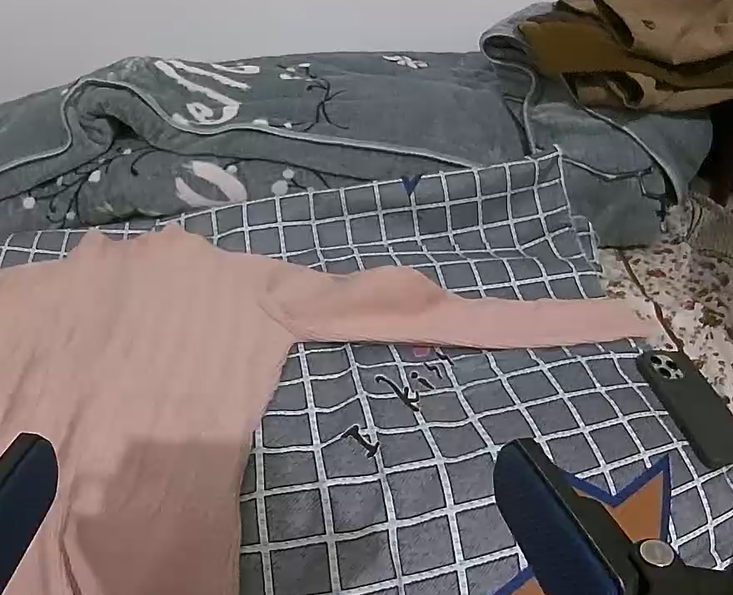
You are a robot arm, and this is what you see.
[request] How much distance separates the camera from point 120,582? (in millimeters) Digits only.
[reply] 259
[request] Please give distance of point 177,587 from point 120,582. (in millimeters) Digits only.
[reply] 37
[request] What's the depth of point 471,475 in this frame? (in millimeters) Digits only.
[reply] 337
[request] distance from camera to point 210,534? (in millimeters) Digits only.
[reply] 293
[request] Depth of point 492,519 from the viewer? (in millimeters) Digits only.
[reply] 315
